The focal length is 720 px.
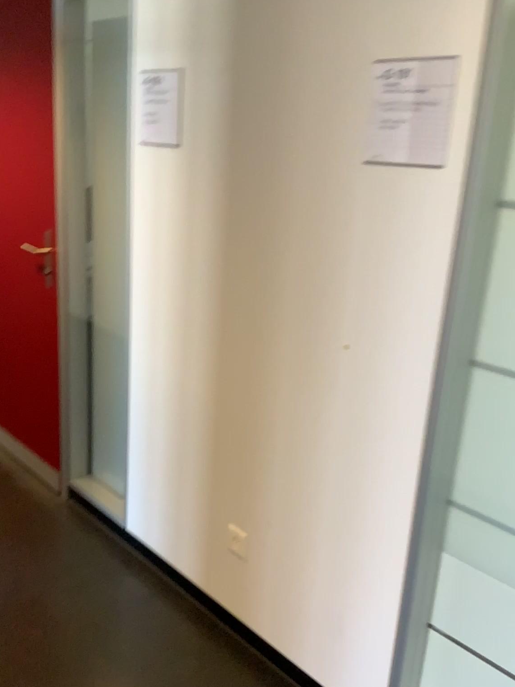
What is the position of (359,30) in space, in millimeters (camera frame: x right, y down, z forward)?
(228, -699, 1641)

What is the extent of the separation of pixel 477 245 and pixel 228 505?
3.86 feet

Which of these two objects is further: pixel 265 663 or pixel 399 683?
pixel 265 663

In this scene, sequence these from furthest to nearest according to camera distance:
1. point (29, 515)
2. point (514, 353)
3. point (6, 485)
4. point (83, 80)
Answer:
point (6, 485) > point (29, 515) > point (83, 80) > point (514, 353)

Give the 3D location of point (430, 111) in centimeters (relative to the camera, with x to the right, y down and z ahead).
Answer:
(36, -48, 153)

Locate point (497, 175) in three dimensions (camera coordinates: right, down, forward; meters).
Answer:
(0.48, -0.34, 1.47)

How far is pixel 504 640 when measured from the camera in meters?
1.67

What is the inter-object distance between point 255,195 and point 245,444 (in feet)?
2.39

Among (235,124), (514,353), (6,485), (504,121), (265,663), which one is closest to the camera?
(504,121)

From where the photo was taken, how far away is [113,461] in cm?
301

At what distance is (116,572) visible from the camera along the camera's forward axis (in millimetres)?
2541

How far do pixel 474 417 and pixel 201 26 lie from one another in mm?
1317

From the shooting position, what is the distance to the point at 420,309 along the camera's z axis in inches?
63.5

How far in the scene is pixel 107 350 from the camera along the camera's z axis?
288 centimetres

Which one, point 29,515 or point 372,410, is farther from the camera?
point 29,515

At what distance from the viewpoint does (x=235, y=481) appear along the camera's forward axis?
2218 mm

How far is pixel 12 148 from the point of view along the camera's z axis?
10.2 feet

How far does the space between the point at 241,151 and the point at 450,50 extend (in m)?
0.68

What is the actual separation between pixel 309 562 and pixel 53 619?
0.88 m

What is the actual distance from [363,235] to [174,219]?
30.8 inches

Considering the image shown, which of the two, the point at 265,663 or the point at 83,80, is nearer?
the point at 265,663

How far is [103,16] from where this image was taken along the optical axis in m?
2.61

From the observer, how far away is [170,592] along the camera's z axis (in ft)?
8.04
